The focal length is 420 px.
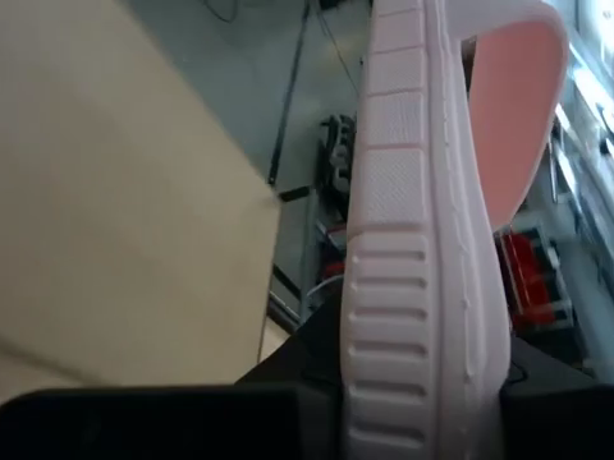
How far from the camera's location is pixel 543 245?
15.289 ft

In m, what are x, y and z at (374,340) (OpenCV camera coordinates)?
(0.010, 0.017, 0.061)

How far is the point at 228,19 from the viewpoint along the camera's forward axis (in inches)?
105.49

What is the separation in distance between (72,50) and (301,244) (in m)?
2.61

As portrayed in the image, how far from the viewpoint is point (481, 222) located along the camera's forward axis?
0.230ft

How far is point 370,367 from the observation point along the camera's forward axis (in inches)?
2.34

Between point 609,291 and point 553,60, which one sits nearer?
point 553,60

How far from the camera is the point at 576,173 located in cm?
464.2

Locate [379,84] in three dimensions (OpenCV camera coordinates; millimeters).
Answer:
(16, -31, 88)

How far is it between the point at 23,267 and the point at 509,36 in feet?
0.65

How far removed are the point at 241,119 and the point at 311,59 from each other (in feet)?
5.68

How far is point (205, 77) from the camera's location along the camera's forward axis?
228.7 cm

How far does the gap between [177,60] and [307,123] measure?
148.7 centimetres

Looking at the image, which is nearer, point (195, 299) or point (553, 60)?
point (553, 60)

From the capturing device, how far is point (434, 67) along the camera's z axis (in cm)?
8.8

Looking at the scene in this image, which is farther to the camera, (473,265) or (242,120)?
(242,120)

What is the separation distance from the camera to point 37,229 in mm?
185

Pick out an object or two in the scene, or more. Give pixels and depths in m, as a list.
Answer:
- strap [516,115]: 0.141 m
